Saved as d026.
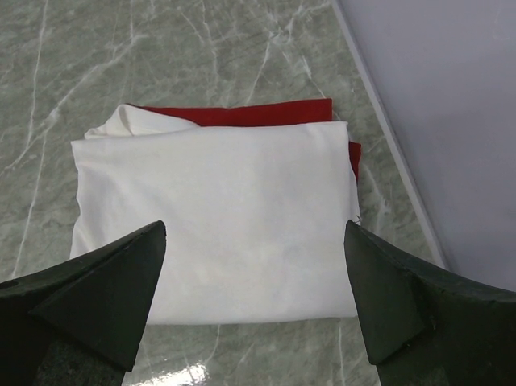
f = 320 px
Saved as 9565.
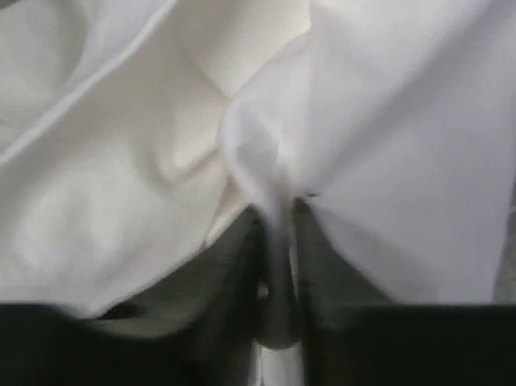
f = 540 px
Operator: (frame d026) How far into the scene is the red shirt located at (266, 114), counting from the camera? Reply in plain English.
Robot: It's about 354 millimeters away.
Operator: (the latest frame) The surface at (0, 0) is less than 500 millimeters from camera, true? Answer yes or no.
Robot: yes
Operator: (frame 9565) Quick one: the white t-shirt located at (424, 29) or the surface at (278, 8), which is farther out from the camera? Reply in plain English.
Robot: Probably the surface at (278, 8).
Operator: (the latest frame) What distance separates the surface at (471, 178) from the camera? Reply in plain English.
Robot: I'd estimate 166 millimeters.
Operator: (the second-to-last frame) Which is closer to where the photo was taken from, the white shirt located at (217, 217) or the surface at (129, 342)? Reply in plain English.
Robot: The surface at (129, 342), I think.
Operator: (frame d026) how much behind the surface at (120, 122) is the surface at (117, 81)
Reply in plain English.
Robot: 58 millimeters behind.
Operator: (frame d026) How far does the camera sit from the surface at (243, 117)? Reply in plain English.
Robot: Roughly 352 millimeters.
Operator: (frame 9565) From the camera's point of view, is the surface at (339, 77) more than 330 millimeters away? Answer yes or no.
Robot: no
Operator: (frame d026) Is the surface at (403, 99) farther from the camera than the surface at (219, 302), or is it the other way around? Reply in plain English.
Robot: The surface at (403, 99), it's more distant.
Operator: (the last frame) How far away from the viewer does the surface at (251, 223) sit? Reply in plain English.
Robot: The camera is 127 millimeters from the surface at (251, 223).
